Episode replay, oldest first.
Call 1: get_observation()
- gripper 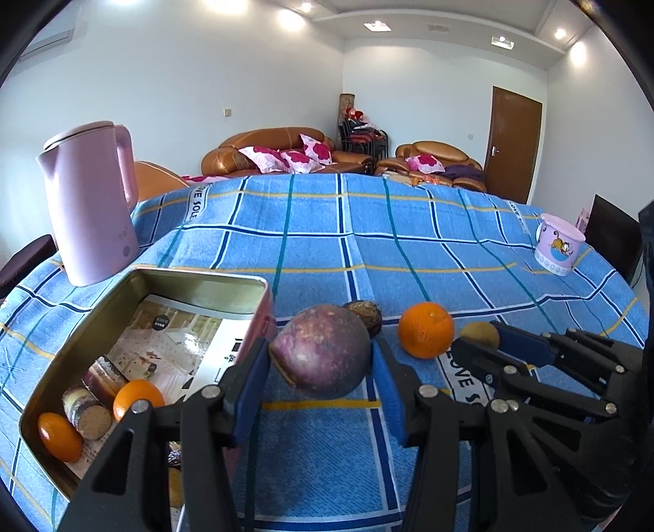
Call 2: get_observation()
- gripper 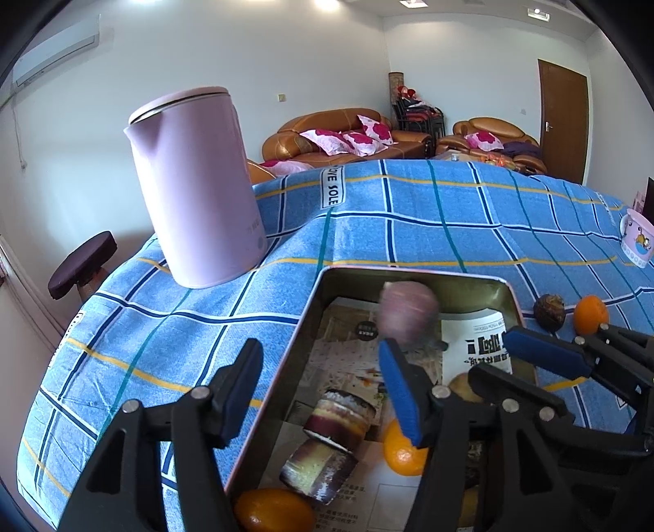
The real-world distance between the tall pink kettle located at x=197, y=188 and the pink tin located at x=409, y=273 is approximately 0.2 metres.
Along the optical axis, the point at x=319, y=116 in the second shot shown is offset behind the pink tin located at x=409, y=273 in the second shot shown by 2.1 metres.
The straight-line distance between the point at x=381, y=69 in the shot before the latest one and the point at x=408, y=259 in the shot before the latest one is 4.6 metres.
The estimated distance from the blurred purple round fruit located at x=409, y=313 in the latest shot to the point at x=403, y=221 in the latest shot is 0.2 metres.
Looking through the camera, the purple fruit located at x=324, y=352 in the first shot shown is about 0.1 metres away.
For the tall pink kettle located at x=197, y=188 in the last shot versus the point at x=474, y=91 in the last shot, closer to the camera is the tall pink kettle located at x=197, y=188 in the last shot.
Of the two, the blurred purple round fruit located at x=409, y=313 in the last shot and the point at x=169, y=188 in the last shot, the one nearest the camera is the blurred purple round fruit located at x=409, y=313 in the last shot.
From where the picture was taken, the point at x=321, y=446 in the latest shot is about 0.1 metres away.
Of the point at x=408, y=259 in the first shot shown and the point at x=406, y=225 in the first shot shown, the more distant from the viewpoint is the point at x=406, y=225 in the first shot shown.
